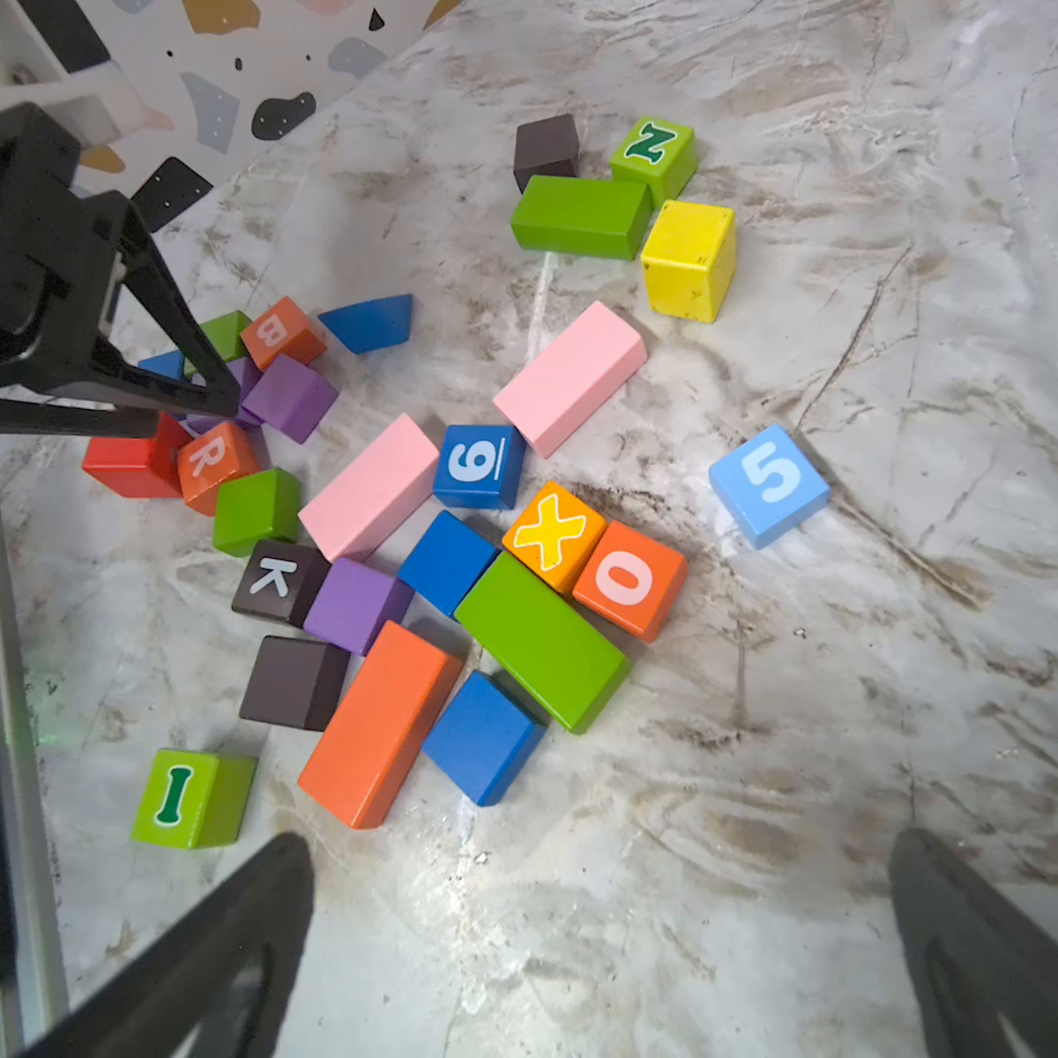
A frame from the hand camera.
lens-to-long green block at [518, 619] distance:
0.206 metres.
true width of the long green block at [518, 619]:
0.029 metres.
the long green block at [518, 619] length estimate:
0.061 metres.
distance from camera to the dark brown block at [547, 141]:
0.290 metres.
